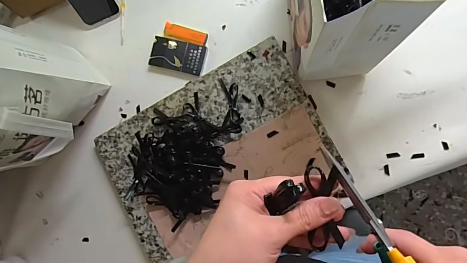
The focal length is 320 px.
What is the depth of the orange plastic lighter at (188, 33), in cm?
58.7
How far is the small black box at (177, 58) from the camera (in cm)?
58.6
